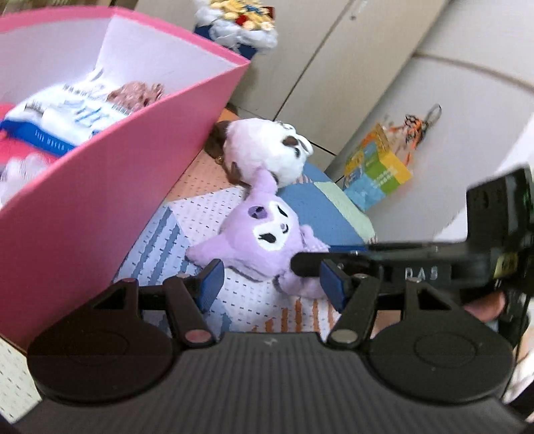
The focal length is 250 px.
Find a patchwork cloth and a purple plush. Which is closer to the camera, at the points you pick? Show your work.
Patchwork cloth: at (193, 211), depth ≈ 20.2 cm
Purple plush: at (258, 240), depth ≈ 16.8 cm
Compare the depths: 16.8 < 20.2
Closer: purple plush
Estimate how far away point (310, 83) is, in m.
0.879
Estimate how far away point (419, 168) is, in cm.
65.3
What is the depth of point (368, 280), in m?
0.099
